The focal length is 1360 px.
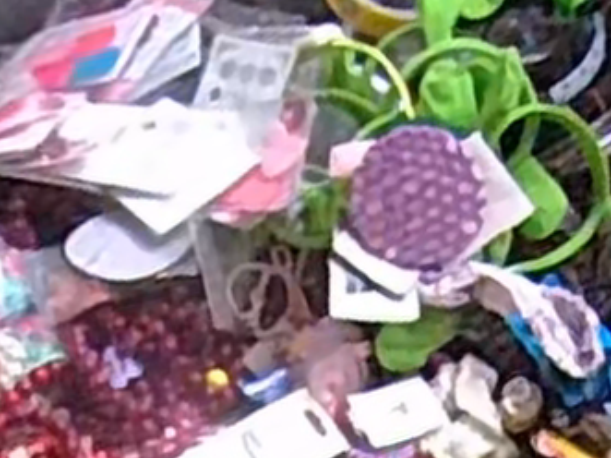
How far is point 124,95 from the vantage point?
115.6 centimetres

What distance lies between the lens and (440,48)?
1.03m

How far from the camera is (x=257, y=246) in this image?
103.3cm

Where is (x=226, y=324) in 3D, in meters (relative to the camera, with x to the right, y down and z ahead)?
(-0.059, 0.071, 1.018)

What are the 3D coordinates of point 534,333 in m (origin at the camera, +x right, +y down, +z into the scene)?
(0.168, 0.076, 0.988)

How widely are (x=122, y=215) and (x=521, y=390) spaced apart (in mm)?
327

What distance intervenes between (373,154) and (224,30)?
0.750ft

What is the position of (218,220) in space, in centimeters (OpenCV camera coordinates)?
(-6.4, -0.6, 102.3)

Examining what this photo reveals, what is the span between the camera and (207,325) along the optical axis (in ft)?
3.31

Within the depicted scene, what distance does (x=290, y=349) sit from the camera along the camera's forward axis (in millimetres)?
1028

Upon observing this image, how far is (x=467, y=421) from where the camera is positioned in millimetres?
980

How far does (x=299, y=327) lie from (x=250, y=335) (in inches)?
1.50

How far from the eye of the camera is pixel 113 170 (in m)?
1.06

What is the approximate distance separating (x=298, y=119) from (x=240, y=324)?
0.16m

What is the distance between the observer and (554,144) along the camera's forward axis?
1.07 meters

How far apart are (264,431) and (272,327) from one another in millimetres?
95

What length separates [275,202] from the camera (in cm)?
101.8
